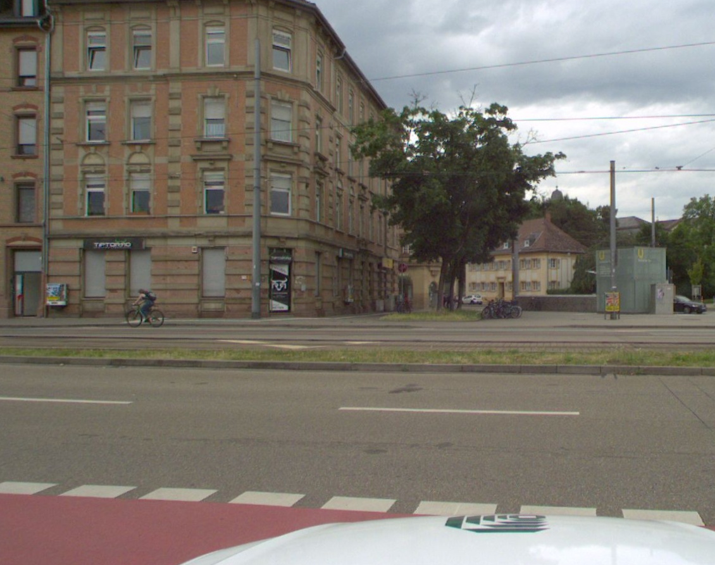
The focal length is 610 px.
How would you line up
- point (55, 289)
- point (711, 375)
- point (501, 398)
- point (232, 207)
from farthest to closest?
point (55, 289), point (232, 207), point (711, 375), point (501, 398)

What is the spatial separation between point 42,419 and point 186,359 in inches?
174

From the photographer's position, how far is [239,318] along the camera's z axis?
1207 inches

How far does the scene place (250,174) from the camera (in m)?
30.7

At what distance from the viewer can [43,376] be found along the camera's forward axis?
12.2 m

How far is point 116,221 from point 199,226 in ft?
14.0

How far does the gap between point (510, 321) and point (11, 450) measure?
23628mm

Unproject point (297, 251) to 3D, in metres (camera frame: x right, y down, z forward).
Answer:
(-2.60, -1.52, 31.61)

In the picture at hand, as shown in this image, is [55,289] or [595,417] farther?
[55,289]

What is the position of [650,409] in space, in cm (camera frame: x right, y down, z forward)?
(348, 149, 671)

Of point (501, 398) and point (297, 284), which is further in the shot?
point (297, 284)

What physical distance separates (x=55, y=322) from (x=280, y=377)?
2395 cm

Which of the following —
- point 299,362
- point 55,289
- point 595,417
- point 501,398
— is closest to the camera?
point 595,417

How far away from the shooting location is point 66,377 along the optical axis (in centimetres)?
1189

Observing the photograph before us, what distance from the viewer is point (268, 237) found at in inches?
1215

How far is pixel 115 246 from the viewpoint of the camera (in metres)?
32.5

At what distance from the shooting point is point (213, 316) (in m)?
31.3

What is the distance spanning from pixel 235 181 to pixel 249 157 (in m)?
1.31

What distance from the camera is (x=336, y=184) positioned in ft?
122

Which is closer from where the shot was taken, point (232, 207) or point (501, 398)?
point (501, 398)

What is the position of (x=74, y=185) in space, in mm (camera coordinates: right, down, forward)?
(-13107, -4646, 33263)

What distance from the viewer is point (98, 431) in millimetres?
7408

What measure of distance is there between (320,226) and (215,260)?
566cm
